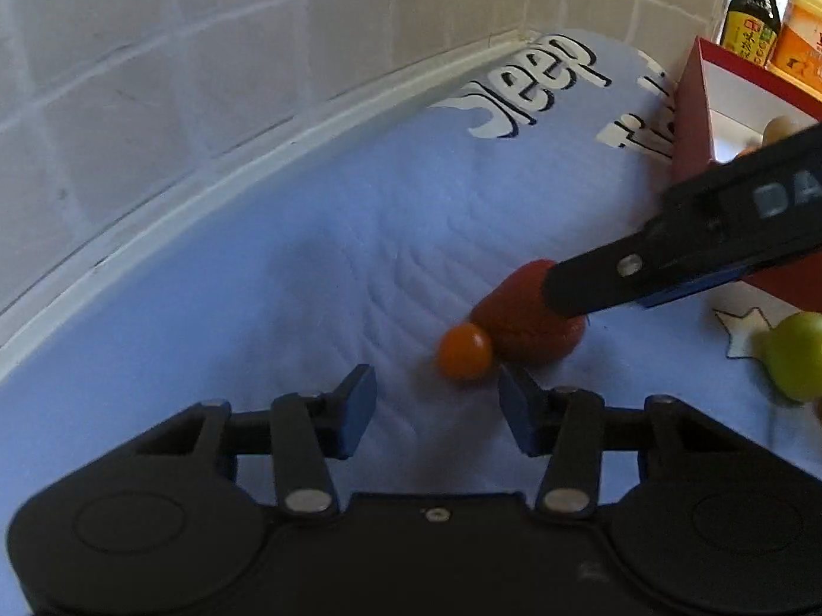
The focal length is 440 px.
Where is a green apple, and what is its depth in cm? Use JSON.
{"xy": [806, 356], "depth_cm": 15.0}
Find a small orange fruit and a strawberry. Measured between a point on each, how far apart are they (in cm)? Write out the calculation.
Small orange fruit: at (465, 352), depth ≈ 15.8 cm
Strawberry: at (530, 332), depth ≈ 15.8 cm
Gap across the image ≈ 2.5 cm
Depth gap = 15.8 − 15.8 = 0.0 cm
Distance = √(gap across the image² + depth gap²) = √(2.5² + 0.0²) = 2.5 cm
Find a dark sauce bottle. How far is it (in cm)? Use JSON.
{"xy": [755, 5], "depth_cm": 41.4}
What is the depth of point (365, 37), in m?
0.26
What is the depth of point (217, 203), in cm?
21.3
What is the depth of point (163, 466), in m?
0.06
